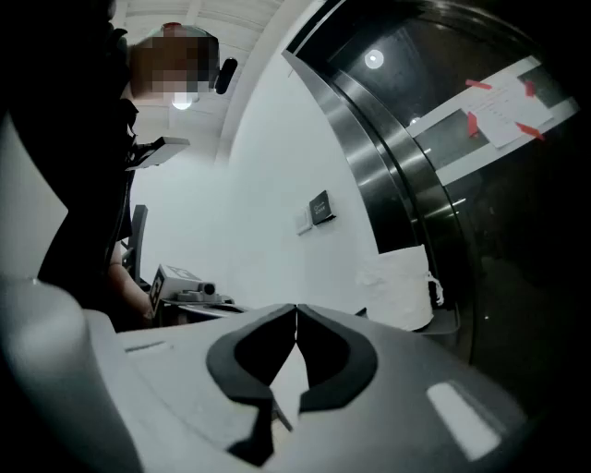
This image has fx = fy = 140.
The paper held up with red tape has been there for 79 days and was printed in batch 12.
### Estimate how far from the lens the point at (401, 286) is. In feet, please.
Somewhere near 0.5 feet.

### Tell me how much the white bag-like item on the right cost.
I can't tell its price from the photo.

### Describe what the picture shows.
A wide-angle view past a gripper with dark jaws shows a person in dark clothing at the left, a white wall, and a dark glass panel with a paper taped to it in red.

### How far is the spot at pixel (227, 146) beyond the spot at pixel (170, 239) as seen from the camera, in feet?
The spot at pixel (227, 146) is farther by 3.1 feet.

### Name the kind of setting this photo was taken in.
an indoor room with white walls

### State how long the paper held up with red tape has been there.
79 days

